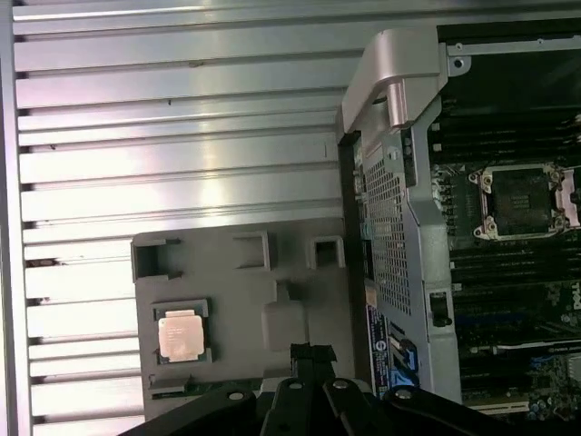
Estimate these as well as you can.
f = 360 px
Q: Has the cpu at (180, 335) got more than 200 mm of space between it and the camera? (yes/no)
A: yes
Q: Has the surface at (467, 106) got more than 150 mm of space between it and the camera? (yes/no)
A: yes
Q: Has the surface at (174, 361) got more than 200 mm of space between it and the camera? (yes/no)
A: yes
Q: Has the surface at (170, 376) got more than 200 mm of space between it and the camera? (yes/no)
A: yes
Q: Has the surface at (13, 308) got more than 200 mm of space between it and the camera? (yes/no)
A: yes
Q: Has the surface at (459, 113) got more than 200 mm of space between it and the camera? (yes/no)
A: yes
